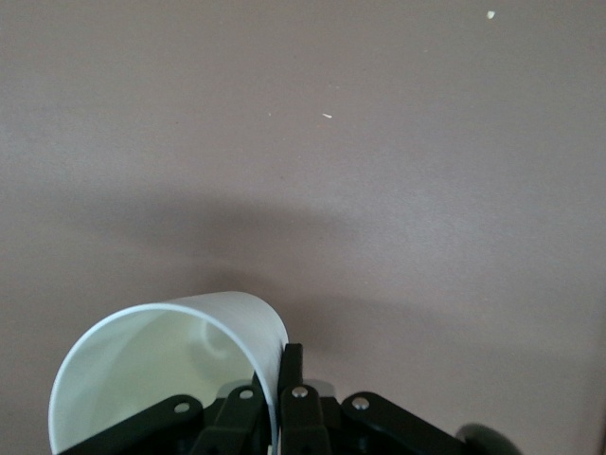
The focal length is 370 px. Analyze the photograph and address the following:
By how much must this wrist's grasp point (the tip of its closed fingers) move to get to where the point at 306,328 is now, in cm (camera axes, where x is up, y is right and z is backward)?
(-0.8, 1.1, -8.6)

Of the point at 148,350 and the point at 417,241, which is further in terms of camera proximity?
the point at 417,241

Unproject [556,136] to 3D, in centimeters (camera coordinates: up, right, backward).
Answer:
(6.1, 16.5, -23.8)

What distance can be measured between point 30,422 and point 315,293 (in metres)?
0.226

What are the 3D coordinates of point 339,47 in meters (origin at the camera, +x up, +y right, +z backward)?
(0.121, 0.023, -0.244)

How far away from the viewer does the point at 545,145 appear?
23.8 cm

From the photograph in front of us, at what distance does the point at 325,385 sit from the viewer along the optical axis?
9.84 inches

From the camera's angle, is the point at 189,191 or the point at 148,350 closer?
the point at 148,350

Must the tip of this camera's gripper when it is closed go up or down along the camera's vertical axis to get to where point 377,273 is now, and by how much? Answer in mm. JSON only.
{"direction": "up", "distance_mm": 30}

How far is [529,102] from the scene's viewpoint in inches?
9.38

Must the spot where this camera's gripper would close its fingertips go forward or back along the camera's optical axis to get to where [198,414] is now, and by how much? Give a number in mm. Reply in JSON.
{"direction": "back", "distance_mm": 55}

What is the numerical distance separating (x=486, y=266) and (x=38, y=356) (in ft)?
1.047

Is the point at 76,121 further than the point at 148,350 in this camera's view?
Yes

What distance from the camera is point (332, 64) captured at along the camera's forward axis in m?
0.245

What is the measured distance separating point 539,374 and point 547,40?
0.220 m

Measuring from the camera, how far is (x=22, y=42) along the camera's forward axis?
0.256 metres

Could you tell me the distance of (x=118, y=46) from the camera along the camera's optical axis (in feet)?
0.827

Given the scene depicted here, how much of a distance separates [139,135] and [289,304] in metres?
0.156

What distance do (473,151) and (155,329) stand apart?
0.722ft

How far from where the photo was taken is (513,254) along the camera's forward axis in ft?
0.792

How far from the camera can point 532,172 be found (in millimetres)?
239

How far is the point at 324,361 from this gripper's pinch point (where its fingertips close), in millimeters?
94

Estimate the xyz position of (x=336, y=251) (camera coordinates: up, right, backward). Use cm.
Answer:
(-1.5, 2.1, -24.8)

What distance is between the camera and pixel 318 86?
245 millimetres

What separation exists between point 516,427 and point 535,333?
6.5cm
